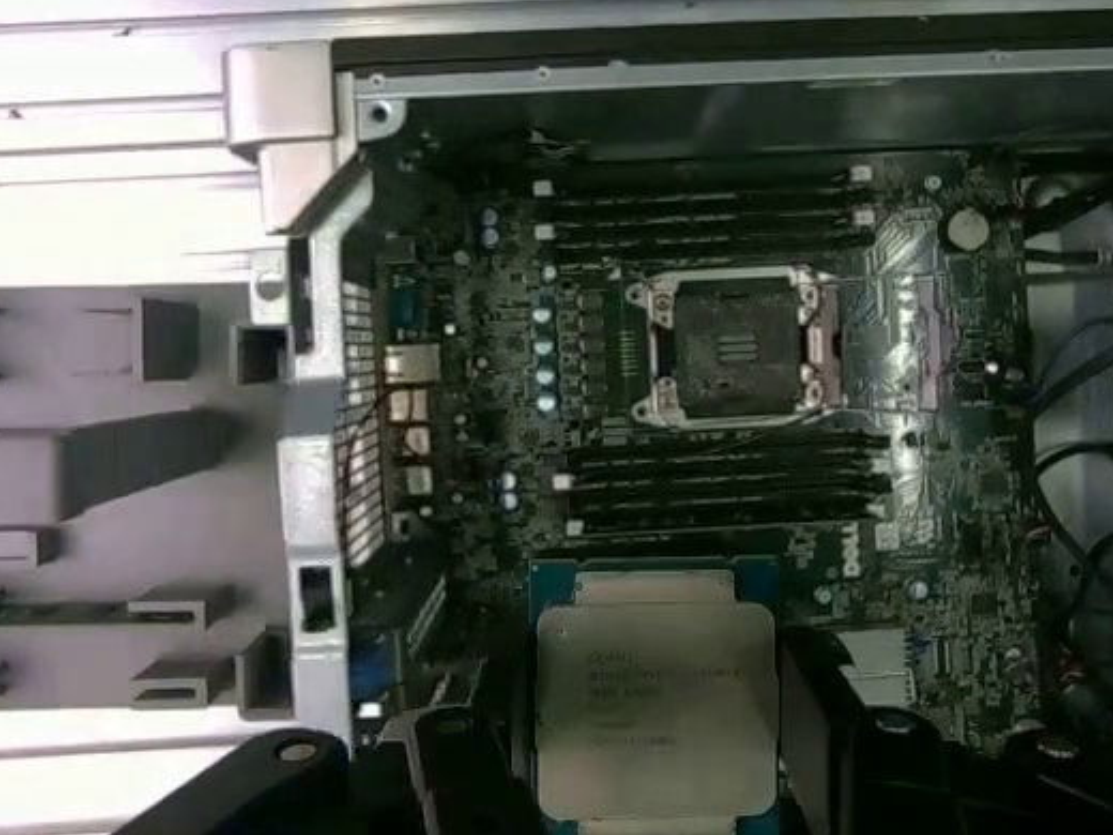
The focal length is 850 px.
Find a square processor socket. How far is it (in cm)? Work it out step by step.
Location: (743, 345)
Edges: (649, 352), (838, 343)
Apparent size = √((838 − 649)² + (352 − 343)²) = 189 px
Physical size ≈ 8.9 cm
Depth = focal length × physical size / apparent size = 850 × 8.9 / 189 = 40.0 cm
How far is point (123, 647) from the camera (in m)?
0.416
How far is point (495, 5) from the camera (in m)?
0.429
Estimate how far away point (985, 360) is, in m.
0.404
